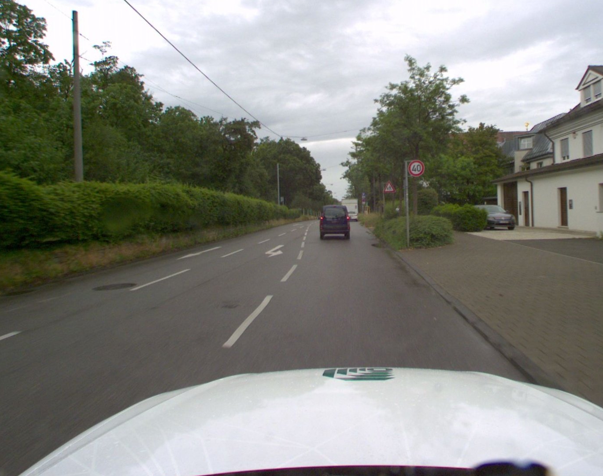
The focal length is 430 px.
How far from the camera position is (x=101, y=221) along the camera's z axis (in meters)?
14.8

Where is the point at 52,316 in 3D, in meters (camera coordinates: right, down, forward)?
(-3.66, 1.14, 7.02)

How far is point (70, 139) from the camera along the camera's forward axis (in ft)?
87.0

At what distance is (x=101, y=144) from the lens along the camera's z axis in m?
28.0

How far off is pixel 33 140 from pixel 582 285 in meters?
22.6

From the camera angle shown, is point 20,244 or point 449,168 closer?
point 20,244

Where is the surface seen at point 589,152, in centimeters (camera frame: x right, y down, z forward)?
(1594, -464, 2160)

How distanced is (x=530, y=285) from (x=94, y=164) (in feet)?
87.8

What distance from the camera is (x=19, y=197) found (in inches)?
420

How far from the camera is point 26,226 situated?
11168mm

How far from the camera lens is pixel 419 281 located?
8.71 metres

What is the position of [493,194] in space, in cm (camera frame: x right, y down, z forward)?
(1765, -390, 3699)

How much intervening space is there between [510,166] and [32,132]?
127 feet

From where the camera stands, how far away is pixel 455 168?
36.1 metres

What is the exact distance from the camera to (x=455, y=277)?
8.53 metres

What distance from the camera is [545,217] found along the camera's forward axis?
2410 centimetres

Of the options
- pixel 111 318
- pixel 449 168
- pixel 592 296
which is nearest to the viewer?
pixel 592 296

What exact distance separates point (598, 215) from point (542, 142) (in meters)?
22.4

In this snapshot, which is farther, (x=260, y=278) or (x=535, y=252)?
(x=535, y=252)

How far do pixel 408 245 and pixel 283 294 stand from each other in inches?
343

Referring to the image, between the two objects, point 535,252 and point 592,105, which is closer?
point 535,252

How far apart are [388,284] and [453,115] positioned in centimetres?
1240

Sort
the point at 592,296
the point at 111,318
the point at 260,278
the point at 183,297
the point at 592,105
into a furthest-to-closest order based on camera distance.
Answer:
the point at 592,105 → the point at 260,278 → the point at 183,297 → the point at 111,318 → the point at 592,296
